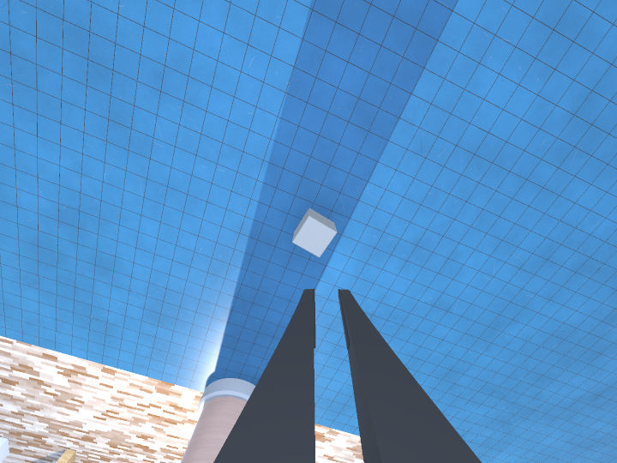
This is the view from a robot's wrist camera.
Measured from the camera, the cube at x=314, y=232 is 20.3 cm away.
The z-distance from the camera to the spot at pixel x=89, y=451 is 167.7 cm.
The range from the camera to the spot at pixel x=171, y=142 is 20.7 cm.
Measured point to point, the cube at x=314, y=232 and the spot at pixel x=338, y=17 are 17.1 cm apart.
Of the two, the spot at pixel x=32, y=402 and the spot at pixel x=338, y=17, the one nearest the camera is the spot at pixel x=338, y=17.
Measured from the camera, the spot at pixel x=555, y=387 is 31.1 cm away.
